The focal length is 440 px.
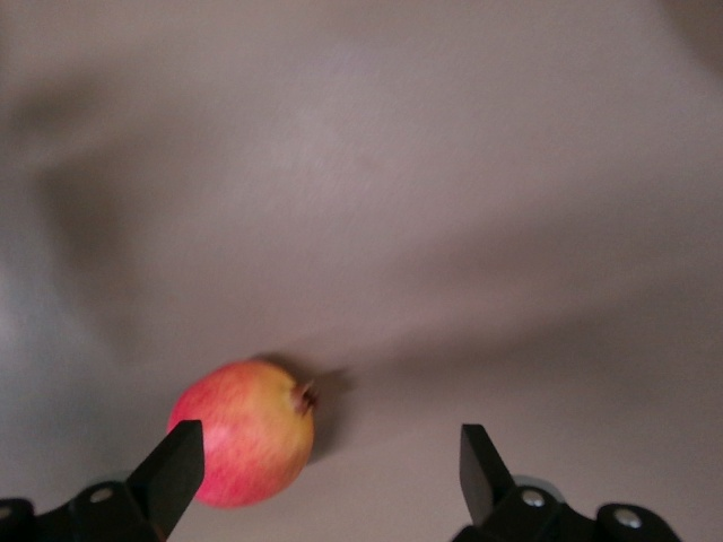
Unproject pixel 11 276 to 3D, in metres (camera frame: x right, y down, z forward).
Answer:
(-0.246, 0.002, 0.302)

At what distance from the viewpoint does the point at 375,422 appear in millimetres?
273

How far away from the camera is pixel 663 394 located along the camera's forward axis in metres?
0.24

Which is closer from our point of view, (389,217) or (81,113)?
(389,217)

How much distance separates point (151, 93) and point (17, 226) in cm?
13.5

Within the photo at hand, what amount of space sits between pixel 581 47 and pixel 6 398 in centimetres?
43.8

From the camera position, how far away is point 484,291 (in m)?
0.25

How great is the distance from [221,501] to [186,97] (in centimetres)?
23.0

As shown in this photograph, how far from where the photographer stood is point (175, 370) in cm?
29.1

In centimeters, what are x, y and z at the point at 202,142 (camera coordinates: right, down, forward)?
(-9.8, -7.9, 26.5)

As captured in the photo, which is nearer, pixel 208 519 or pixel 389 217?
pixel 389 217

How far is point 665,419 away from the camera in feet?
0.80

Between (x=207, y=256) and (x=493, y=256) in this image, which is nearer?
(x=493, y=256)

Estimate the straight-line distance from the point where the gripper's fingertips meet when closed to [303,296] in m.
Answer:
0.12

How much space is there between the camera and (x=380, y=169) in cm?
25.0

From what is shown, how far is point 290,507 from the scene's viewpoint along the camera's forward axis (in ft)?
0.96

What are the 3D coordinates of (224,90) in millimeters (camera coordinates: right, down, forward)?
(-83, -108, 258)

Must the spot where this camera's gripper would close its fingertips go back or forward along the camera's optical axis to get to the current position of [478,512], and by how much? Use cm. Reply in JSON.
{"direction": "back", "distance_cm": 4.1}

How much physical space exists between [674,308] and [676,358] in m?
0.03

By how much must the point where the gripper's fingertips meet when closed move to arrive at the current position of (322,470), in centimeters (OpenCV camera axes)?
(-1.7, 6.9, 12.0)

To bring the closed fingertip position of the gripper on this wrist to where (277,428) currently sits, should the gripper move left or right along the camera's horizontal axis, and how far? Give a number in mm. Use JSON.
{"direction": "left", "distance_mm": 34}

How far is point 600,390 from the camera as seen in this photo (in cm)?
24.7

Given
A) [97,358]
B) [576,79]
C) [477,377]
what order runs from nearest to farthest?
[576,79], [477,377], [97,358]

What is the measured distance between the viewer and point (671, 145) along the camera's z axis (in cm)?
22.3

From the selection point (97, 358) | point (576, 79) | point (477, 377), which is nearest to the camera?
point (576, 79)

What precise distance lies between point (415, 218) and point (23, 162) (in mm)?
261

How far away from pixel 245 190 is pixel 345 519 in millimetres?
222
